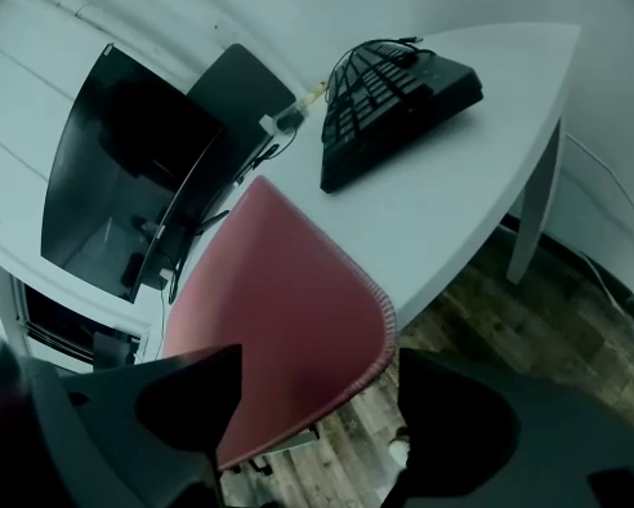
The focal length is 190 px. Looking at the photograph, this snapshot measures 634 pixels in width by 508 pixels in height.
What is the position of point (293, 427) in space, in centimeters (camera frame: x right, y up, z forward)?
(-1.4, -9.8, 8.8)

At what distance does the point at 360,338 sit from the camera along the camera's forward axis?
0.297 ft

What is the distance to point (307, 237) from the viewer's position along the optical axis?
16.0cm

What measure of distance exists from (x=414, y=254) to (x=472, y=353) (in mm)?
783

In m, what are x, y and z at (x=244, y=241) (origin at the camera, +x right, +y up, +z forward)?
(-0.099, 0.017, 0.257)

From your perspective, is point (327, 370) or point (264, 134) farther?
point (264, 134)

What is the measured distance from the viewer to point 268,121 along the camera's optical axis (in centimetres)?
48.4

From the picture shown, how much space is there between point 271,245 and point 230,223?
0.20 meters

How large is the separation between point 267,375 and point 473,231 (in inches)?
5.91

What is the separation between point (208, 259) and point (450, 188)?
39.2 cm

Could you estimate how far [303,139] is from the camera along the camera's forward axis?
1.004ft

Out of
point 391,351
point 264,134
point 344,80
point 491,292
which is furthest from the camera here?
point 491,292

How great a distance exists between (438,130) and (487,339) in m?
0.79

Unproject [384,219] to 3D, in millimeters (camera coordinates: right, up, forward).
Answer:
(42, 21, 116)

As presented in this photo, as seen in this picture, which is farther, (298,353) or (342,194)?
(342,194)

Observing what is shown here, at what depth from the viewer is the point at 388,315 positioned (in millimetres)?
87

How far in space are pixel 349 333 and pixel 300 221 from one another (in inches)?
4.50

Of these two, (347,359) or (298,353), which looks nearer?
(347,359)

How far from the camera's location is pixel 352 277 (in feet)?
0.36

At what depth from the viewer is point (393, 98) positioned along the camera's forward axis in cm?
10.8

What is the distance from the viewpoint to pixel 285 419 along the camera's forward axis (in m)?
0.09

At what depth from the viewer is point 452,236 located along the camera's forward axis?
83 mm

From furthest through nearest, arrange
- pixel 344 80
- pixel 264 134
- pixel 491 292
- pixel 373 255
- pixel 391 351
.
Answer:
pixel 491 292 → pixel 264 134 → pixel 344 80 → pixel 373 255 → pixel 391 351
